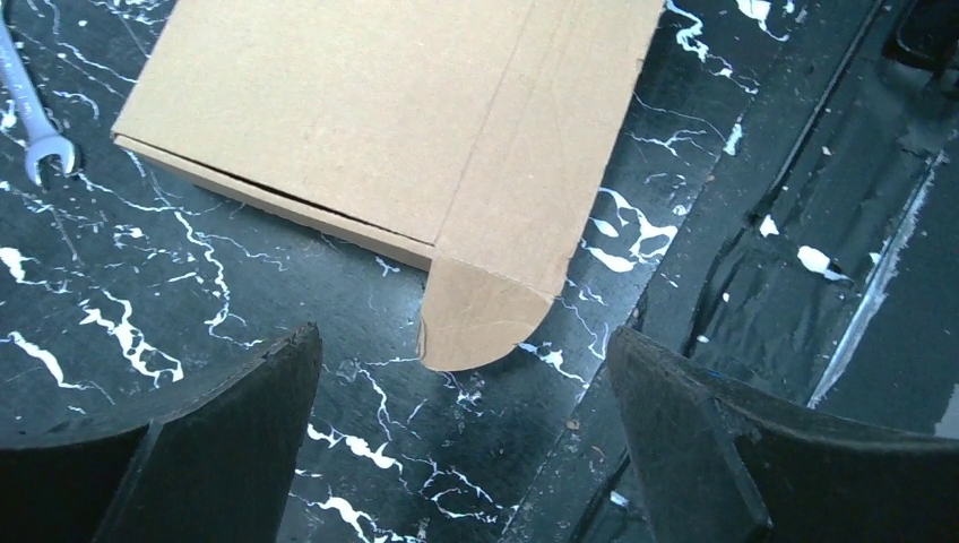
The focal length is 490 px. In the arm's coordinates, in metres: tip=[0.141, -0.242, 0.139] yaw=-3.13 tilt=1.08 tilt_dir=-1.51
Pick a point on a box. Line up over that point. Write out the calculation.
Box: pixel (407, 121)
Going straight down, the gripper lands at: (478, 346)
Offset right in the image: about -0.033 m
Offset up in the image: about 0.105 m
Image right, in the arm's axes = (cos(yaw), sin(yaw)) = (cos(-3.13), sin(-3.13)) = (-1.000, -0.012)
Image up, in the arm's axes = (-sin(yaw), cos(yaw)) = (0.012, -1.000)
Move = offset right * image right + offset up * image up = -0.033 * (-1.000, -0.012) + 0.105 * (0.012, -1.000) = (0.034, -0.105) m
Goal = tip + move = (0.141, -0.242) + (0.034, -0.105) = (0.175, -0.347) m
Distance to move = sqrt(0.034^2 + (-0.105)^2) = 0.110 m
Already lined up (within 0.02 m)? 0.110 >= 0.02, so no
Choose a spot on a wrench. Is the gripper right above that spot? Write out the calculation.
Wrench: pixel (48, 144)
Going straight down, the gripper lands at: (478, 346)
Offset right in the image: about -0.284 m
Offset up in the image: about 0.134 m
Image right, in the arm's axes = (cos(yaw), sin(yaw)) = (cos(-3.13), sin(-3.13)) = (-1.000, -0.012)
Image up, in the arm's axes = (-sin(yaw), cos(yaw)) = (0.012, -1.000)
Move = offset right * image right + offset up * image up = -0.284 * (-1.000, -0.012) + 0.134 * (0.012, -1.000) = (0.286, -0.131) m
Goal = tip + move = (0.141, -0.242) + (0.286, -0.131) = (0.427, -0.373) m
Distance to move = sqrt(0.286^2 + (-0.131)^2) = 0.315 m
Lined up (within 0.02 m)? 0.315 >= 0.02, so no
